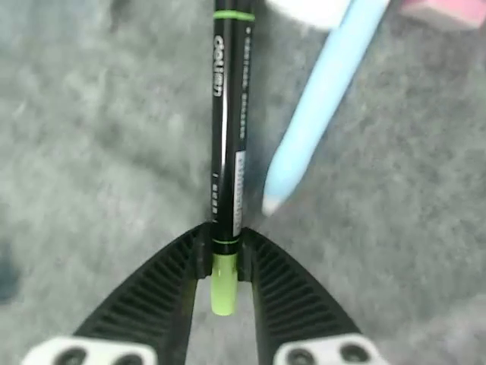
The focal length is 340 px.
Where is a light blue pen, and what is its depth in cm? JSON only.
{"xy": [342, 55], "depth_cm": 9.7}
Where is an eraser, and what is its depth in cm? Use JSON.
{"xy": [449, 15], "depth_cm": 8.6}
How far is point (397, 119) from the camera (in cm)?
11.1
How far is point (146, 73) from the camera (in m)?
0.103
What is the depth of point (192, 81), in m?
0.104
